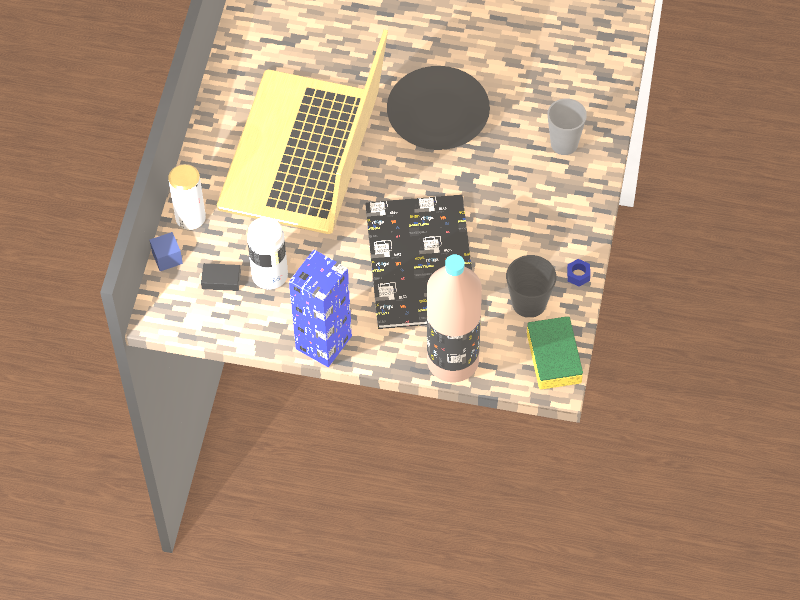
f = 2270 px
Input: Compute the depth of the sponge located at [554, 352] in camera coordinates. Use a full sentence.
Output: The distance from the camera to the sponge located at [554, 352] comes out to 3.80 m.
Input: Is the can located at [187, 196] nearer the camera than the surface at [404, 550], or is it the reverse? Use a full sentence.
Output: Between the can located at [187, 196] and the surface at [404, 550], the one more in the foreground is the can located at [187, 196].
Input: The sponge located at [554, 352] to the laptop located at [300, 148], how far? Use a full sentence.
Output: The distance of the sponge located at [554, 352] from the laptop located at [300, 148] is about 0.61 m.
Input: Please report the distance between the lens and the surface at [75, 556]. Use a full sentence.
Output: The camera sees the surface at [75, 556] at a depth of 4.60 m.
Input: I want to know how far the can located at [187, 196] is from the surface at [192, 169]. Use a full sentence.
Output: The estimated distance from the surface at [192, 169] to the can located at [187, 196] is 0.05 m.
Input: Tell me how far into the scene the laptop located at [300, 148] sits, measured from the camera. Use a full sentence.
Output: From where the picture was taken, the laptop located at [300, 148] is about 4.04 m away.
